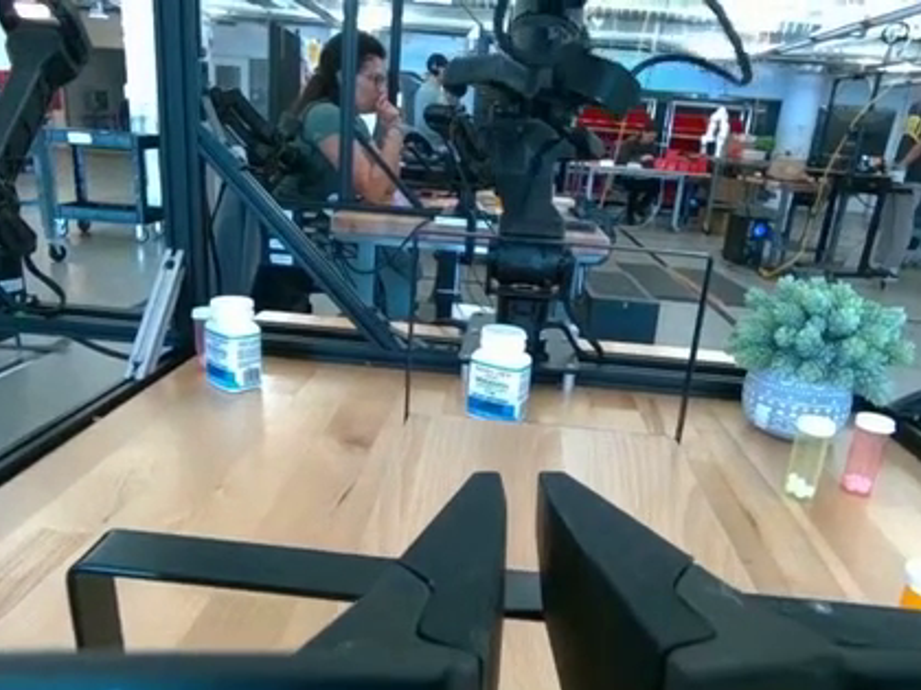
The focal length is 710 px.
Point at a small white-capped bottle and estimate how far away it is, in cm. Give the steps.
Location: (233, 331)
Opposite edges: (233, 296), (233, 391)
Apparent span = 391 - 296 = 95 px
Actual span ~ 9.0 cm
Distance = focal length * actual span / apparent span = 710 * 9.0 / 95 = 67.3 cm
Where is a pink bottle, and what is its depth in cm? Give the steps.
Location: (871, 423)
Opposite edges: (858, 495), (877, 416)
Apparent span = sqrt((877 - 858)**2 + (495 - 416)**2) = 81 px
Actual span ~ 6.6 cm
Distance = focal length * actual span / apparent span = 710 * 6.6 / 81 = 57.9 cm
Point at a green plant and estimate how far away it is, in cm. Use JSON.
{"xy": [819, 336], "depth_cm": 59.9}
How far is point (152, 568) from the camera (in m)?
0.110
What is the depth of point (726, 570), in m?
0.365
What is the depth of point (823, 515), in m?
0.521
